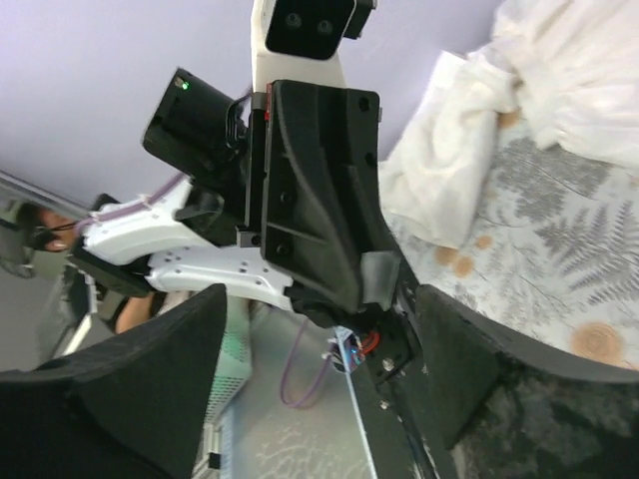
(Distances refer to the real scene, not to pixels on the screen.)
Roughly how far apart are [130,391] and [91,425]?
1.2 centimetres

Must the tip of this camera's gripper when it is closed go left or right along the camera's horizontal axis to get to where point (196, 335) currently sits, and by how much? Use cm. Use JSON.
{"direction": "left", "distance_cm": 3.6}

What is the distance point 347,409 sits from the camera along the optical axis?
0.536 meters

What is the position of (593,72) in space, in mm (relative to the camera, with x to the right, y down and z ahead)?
(292, -186, 417)

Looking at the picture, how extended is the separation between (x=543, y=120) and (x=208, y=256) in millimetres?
435

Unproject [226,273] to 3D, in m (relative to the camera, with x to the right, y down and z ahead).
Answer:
(-0.121, 0.037, 0.489)

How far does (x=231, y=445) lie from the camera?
75.4cm

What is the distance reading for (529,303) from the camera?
394 mm

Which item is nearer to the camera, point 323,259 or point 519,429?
point 519,429

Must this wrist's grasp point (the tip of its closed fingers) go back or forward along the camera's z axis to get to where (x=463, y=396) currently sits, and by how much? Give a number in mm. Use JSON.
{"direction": "back", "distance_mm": 51}

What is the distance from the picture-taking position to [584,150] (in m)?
0.387

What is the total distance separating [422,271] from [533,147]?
209 millimetres

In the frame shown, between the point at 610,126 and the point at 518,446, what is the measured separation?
415mm

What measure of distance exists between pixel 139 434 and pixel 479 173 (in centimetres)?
51.1

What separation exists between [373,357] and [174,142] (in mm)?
389

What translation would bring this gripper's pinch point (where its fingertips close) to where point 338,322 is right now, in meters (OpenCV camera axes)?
(0.022, 0.086, 0.370)

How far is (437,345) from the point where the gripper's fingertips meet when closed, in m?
0.048

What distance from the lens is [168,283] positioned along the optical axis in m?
0.497

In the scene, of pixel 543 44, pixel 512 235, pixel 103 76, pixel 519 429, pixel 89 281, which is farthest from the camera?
pixel 89 281

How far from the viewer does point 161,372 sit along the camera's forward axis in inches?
3.49

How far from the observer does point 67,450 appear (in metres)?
0.061

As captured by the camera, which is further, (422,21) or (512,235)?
(422,21)

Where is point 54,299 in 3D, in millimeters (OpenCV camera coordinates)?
(-520, 108, 749)

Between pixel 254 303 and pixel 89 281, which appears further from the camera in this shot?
pixel 254 303

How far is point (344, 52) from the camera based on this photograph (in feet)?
2.135

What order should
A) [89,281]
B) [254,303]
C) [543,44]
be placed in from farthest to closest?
[254,303] > [89,281] > [543,44]

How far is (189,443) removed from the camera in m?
0.107
